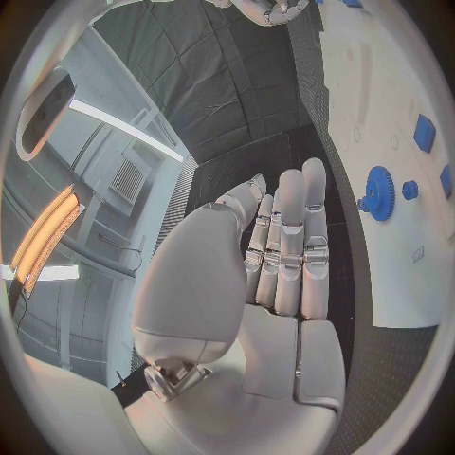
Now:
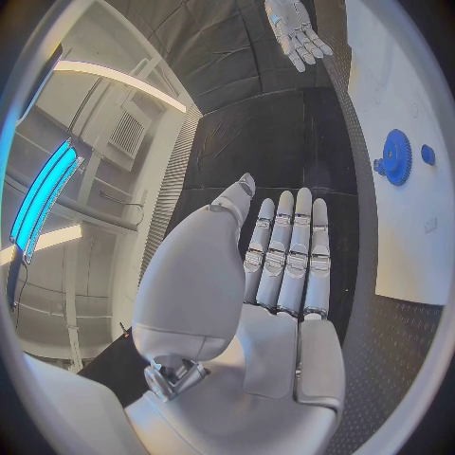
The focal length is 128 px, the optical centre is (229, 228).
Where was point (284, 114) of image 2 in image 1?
[273, 158]
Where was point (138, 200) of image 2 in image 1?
[136, 246]
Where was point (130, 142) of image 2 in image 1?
[130, 188]
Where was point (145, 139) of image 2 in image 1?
[144, 187]
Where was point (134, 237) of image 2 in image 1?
[131, 283]
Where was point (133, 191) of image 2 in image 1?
[131, 237]
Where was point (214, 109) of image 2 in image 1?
[208, 159]
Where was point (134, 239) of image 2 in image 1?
[131, 285]
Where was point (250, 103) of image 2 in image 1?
[241, 152]
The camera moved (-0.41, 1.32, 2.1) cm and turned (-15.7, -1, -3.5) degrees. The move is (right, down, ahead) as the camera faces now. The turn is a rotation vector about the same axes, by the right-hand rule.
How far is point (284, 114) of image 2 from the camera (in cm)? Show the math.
Same point in image 1: (273, 158)
Lens distortion: too large to triangulate
Depth by eye ≈ 81.6 cm
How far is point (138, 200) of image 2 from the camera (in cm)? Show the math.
Same point in image 1: (136, 246)
Lens distortion: too large to triangulate
Depth by eye ≈ 159.7 cm
